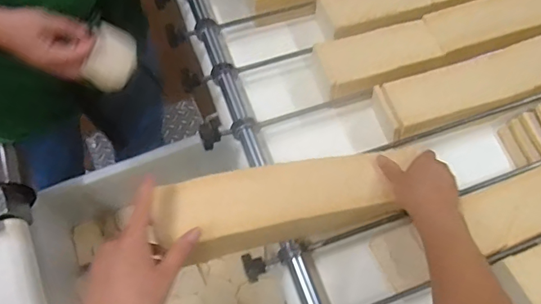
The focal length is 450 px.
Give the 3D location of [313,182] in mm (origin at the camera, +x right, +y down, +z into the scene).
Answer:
(50, 37, 517)

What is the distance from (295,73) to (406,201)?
12.18 inches

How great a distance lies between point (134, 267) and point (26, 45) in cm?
42.0

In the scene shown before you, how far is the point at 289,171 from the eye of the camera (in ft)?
1.717

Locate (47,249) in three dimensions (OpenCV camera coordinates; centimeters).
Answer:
(-38.2, 17.0, 77.3)

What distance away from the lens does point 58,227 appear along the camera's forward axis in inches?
30.87

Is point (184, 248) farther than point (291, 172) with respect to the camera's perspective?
No

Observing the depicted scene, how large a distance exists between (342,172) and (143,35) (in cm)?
63.9

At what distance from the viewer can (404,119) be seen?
620 millimetres

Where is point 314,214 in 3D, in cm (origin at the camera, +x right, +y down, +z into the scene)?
(5.0, 7.1, 49.6)

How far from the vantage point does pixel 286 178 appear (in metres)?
0.516

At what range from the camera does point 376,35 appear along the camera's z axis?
0.690m

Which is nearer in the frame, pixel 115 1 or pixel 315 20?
pixel 315 20

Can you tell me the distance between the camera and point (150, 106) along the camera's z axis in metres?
1.093

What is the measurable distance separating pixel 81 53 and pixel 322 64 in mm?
347

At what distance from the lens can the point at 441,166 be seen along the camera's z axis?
535mm

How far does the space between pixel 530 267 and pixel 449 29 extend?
0.366m

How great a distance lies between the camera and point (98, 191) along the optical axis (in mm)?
816

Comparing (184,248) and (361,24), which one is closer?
(184,248)

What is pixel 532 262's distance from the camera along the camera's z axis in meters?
0.500

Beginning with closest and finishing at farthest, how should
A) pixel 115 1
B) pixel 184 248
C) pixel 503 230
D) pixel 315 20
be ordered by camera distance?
pixel 184 248 < pixel 503 230 < pixel 315 20 < pixel 115 1

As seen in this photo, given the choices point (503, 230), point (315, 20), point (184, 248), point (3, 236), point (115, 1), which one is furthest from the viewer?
point (115, 1)

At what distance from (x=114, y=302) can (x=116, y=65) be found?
0.452 meters
